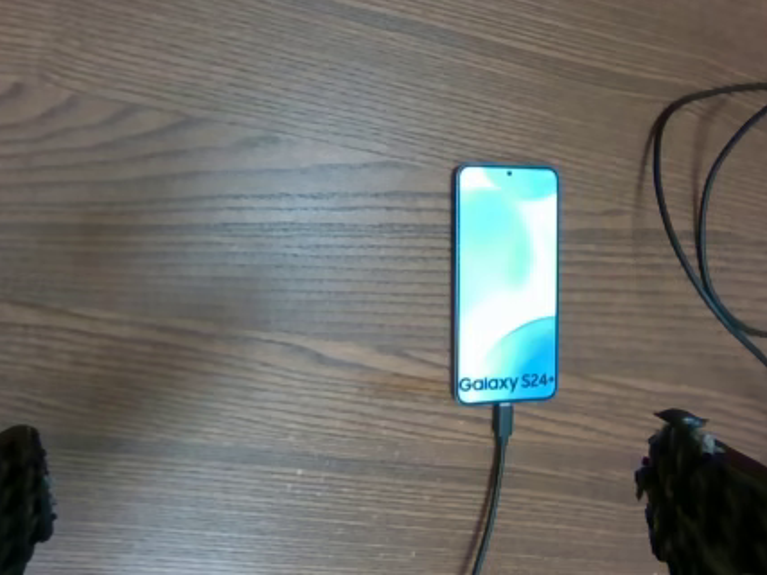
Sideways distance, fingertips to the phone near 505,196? Looks like 4.6 in right.
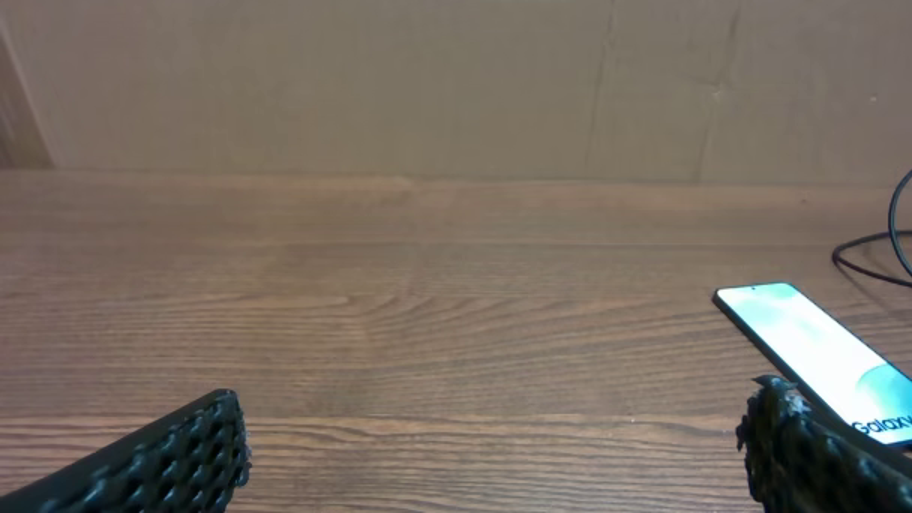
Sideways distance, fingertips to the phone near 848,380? Looks like 9.7 in right.
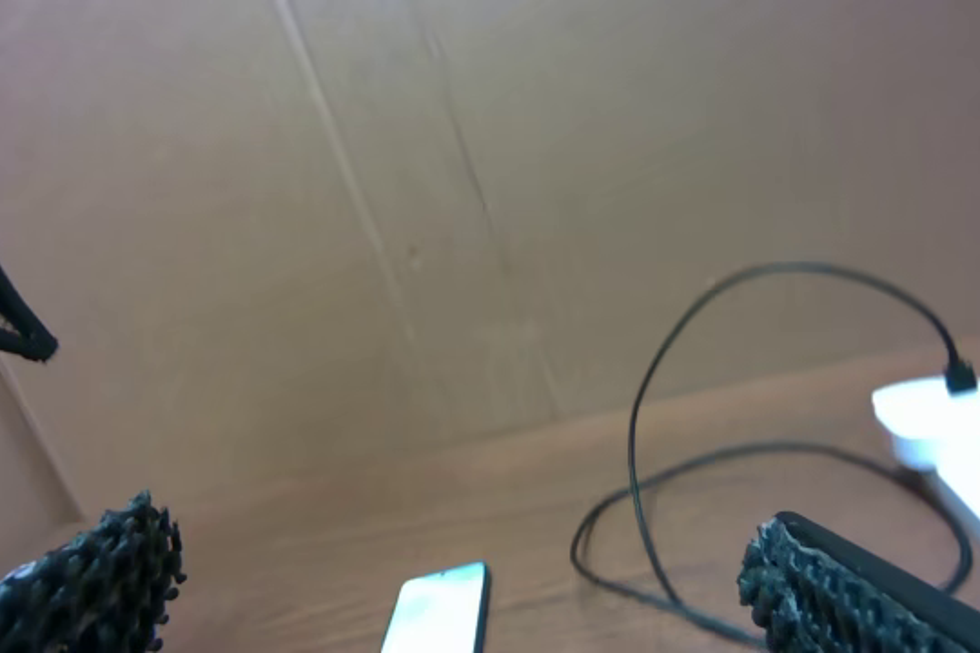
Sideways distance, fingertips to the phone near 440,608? Looks like 1.1 in left.
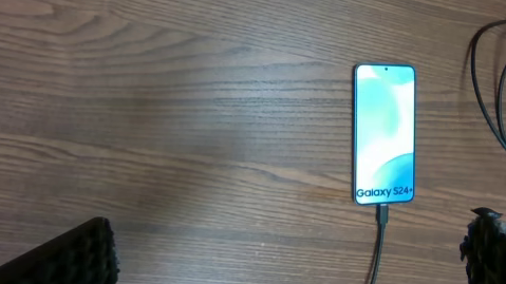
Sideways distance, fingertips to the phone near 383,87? Looks like 4.6 in right.
